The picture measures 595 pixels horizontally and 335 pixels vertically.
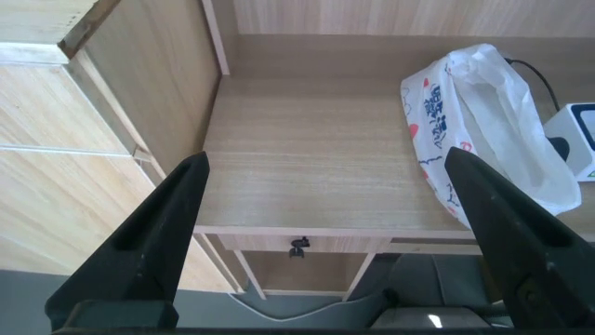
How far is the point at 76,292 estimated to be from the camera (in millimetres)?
71

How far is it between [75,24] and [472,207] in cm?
31.6

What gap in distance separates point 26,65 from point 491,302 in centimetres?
122.2

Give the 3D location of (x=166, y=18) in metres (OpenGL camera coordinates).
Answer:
(-0.160, 0.198, -0.394)

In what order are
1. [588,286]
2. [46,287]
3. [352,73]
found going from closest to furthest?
[588,286], [352,73], [46,287]

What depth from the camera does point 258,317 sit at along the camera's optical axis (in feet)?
3.217

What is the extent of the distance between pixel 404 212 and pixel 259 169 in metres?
0.219

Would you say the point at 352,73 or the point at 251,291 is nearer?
the point at 352,73

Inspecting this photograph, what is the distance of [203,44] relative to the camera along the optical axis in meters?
0.512

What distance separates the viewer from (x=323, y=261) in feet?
3.154

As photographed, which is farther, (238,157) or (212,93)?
(212,93)

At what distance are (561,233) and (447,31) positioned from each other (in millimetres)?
696

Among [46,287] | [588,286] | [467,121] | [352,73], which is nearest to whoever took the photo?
[588,286]

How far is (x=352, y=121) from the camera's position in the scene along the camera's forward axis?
52.7 centimetres

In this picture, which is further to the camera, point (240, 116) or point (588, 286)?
point (240, 116)

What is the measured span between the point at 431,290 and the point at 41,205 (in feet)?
3.458

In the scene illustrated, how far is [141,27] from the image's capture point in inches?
13.53

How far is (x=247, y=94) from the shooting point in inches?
22.25

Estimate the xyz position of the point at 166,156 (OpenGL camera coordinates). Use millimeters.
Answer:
(-171, 22, -423)

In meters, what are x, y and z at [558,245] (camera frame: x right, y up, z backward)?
(0.072, -0.019, -0.082)

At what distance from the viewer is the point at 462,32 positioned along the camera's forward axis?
64.8 centimetres

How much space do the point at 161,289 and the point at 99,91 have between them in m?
0.278

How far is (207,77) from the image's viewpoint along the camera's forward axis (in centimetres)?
54.2
